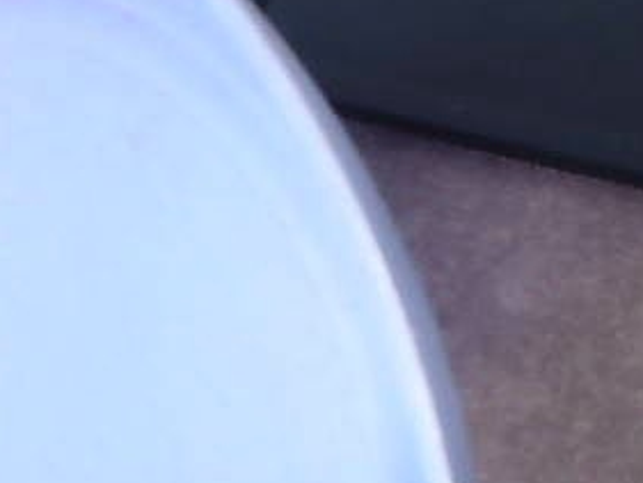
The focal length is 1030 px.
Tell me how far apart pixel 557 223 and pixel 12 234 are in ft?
0.548

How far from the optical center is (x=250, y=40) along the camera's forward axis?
10.3cm

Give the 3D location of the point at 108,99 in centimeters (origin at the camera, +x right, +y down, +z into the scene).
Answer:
(-2.8, -1.9, 14.8)

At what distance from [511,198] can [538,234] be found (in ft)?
0.048

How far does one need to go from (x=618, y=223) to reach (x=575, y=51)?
0.055 metres

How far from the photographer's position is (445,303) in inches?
11.69

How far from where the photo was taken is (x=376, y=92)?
12.69 inches

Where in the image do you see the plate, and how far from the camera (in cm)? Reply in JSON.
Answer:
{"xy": [62, 355], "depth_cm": 16.4}

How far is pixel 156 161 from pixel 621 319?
169mm

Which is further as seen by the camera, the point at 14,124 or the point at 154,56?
the point at 14,124

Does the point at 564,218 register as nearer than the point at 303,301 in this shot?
No

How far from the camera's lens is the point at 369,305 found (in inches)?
3.85

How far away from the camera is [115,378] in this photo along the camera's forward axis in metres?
0.156

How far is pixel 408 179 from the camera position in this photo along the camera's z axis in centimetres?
31.4

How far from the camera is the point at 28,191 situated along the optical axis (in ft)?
0.537

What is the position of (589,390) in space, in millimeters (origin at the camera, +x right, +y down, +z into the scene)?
(72, 40, 271)

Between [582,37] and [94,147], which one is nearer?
[94,147]

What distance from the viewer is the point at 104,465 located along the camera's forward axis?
16.0cm
